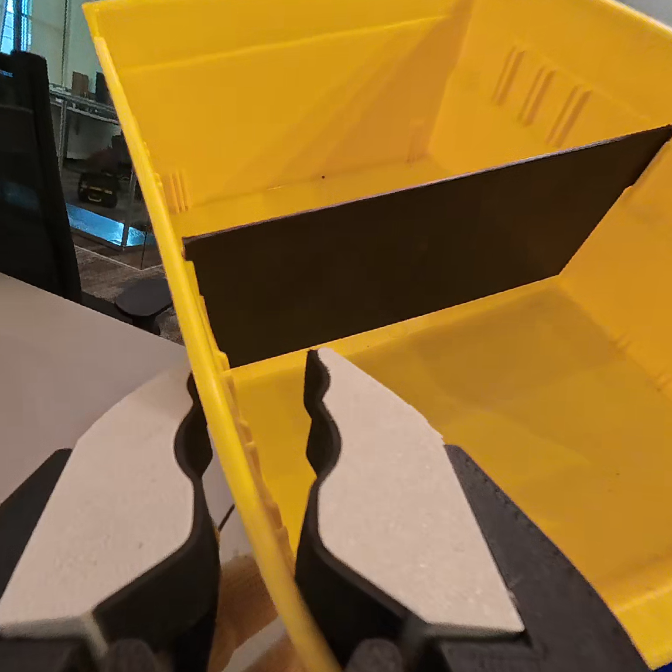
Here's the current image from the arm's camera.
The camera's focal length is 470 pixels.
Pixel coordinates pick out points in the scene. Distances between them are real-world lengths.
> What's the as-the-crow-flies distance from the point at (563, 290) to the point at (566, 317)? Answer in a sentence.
It comes to 0.017 metres.
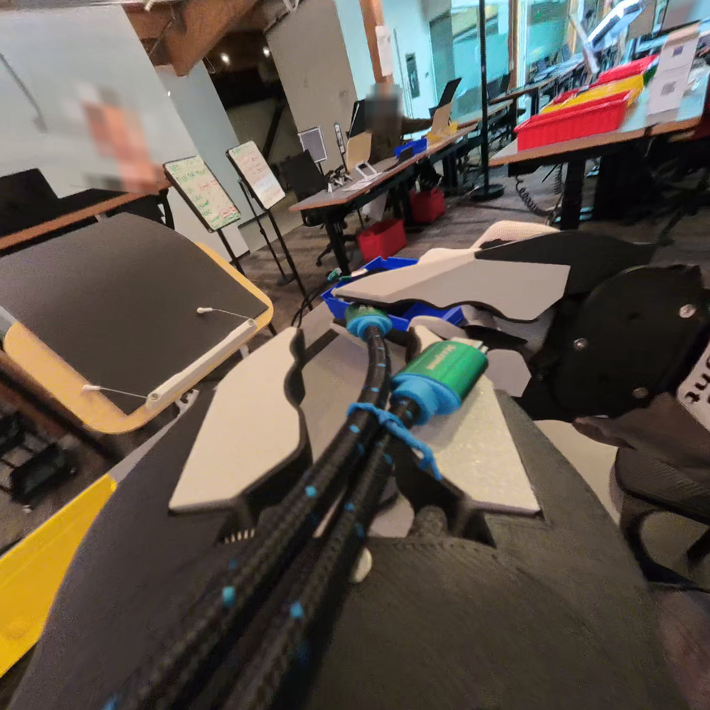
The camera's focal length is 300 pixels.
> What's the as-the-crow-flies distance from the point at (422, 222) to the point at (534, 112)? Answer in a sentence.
It comes to 3.367 metres.
